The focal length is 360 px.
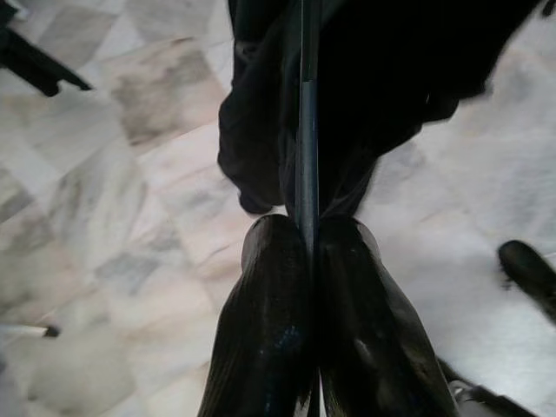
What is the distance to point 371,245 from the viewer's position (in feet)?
0.248

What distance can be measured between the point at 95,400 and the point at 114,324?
0.187 metres

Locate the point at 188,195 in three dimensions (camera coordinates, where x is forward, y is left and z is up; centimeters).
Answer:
(84.9, 22.8, 3.0)

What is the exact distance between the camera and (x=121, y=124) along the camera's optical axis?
0.936 m

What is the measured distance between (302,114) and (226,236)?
729 mm

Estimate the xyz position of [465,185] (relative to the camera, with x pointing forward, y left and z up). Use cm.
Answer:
(73.0, -38.3, 4.6)

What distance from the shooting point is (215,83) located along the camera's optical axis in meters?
0.892

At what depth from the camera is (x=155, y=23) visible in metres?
0.975

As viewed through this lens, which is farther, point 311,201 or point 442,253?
point 442,253

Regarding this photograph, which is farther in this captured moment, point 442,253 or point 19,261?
point 19,261

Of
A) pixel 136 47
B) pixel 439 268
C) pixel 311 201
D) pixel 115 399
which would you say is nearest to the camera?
pixel 311 201

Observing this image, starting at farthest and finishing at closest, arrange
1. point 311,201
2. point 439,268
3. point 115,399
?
point 115,399 > point 439,268 > point 311,201

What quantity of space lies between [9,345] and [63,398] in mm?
213

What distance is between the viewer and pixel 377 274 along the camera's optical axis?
0.065 meters

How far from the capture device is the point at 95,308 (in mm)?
862

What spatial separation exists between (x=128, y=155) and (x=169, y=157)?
0.406ft

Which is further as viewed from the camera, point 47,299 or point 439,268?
point 47,299

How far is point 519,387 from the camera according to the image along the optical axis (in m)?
0.613

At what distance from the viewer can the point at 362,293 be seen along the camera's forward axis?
6.1cm

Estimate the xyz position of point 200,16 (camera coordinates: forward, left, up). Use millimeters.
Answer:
(942, 221, 518)

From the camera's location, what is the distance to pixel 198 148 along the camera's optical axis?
34.14 inches

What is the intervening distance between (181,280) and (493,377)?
657mm

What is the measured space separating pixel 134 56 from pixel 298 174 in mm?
1055
